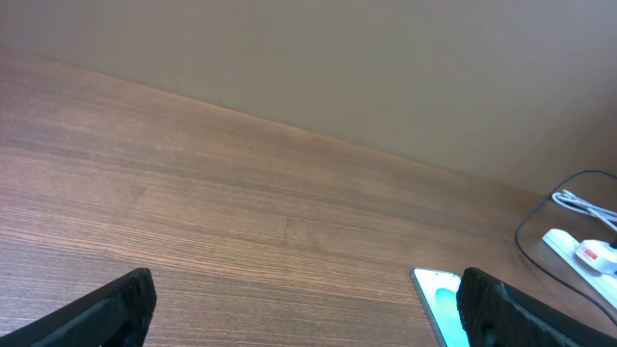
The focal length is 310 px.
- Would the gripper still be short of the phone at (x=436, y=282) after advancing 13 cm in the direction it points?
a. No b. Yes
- b
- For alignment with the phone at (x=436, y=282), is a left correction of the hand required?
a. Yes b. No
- b
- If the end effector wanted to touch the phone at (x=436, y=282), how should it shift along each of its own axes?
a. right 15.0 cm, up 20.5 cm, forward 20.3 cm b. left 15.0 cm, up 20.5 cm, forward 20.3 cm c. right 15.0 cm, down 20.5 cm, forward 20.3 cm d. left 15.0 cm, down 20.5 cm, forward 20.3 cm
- c
